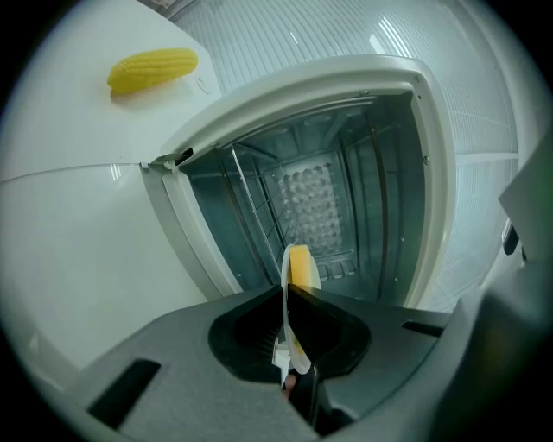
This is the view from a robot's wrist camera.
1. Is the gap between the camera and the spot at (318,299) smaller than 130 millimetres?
Yes.
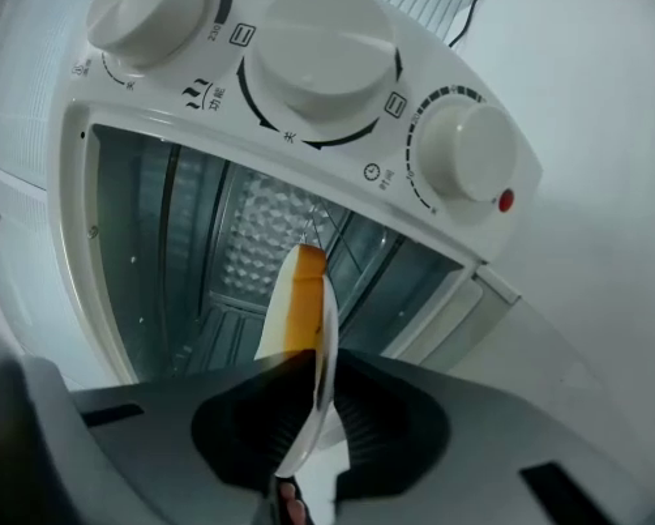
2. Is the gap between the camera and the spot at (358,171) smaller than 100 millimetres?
Yes.
